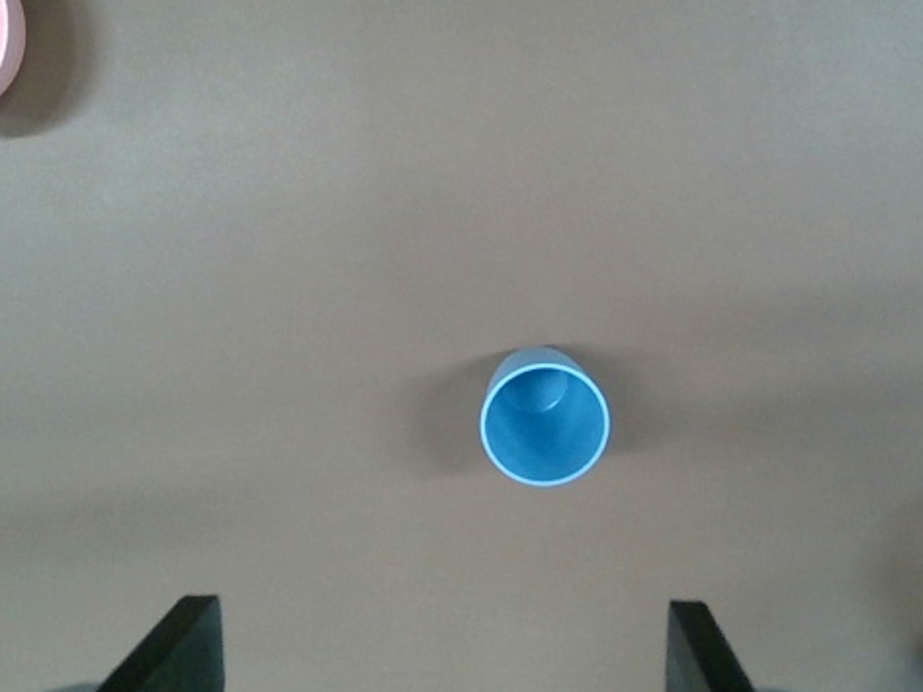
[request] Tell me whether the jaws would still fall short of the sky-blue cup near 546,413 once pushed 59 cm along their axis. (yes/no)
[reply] no
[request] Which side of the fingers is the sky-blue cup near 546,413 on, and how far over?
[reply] 5 cm right
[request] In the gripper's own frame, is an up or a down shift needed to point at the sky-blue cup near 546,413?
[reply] down
